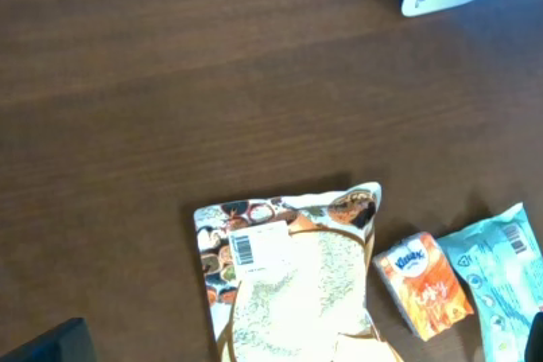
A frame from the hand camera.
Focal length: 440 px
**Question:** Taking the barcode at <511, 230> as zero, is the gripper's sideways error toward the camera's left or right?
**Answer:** left

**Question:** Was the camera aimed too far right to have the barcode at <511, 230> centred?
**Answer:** no

